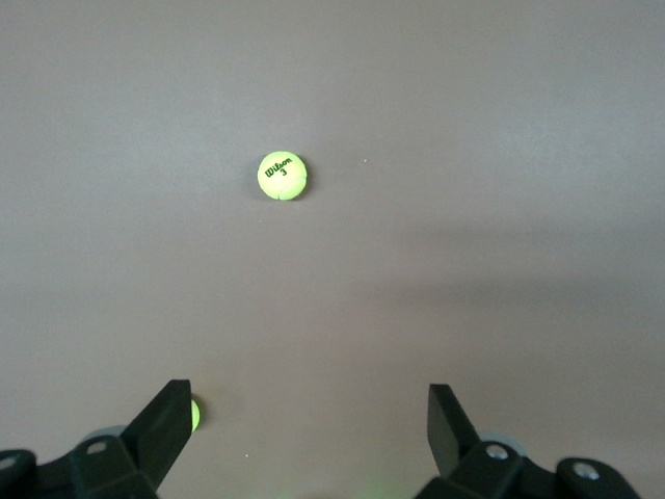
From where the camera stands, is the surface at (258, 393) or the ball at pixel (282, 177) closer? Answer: Closer: the ball at pixel (282, 177)
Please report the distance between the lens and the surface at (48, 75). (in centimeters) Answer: 58.9 cm, roughly.
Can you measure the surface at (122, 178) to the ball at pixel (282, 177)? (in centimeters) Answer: About 26.1 cm, straight-line.
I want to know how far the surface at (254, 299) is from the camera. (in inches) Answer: Approximately 25.3 in.
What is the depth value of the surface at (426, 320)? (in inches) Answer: 25.4 in or so.
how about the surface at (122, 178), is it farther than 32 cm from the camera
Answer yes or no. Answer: Yes
